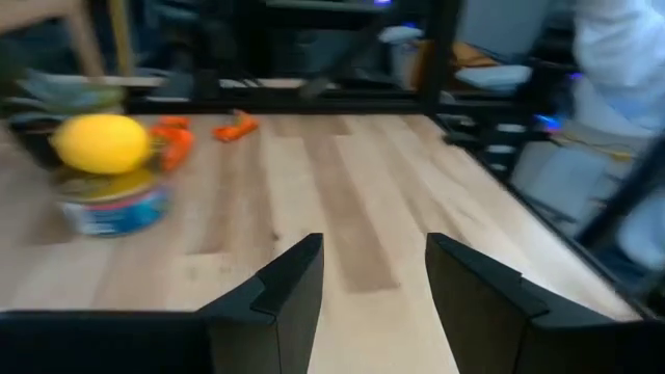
### 75 centimetres: is the point at (360, 234) farther than that from the camera?
no

### How far are the point at (41, 92) and the point at (360, 234) from each other in cm? A rough figure will do. Say it as you would aloud.
thirty-two centimetres

### What depth would a depth sensor at the camera report for the point at (230, 281) in cm? A rough figure will do. Say it as you would aloud.
twenty-six centimetres

### I need to know: is the point at (293, 297) over 20 centimetres from the camera?
no

### Please tell me the depth of the point at (257, 121) as seen from the camera. (in cm) A rough figure will do. Say it as you would aloud.
fifty centimetres

### What is the distance between the camera and the point at (41, 92) in cm? A rough figure will do. Say it as you would aloud.
thirty centimetres

### which one closer to camera, the point at (535, 113) or the point at (163, 118)?
the point at (163, 118)

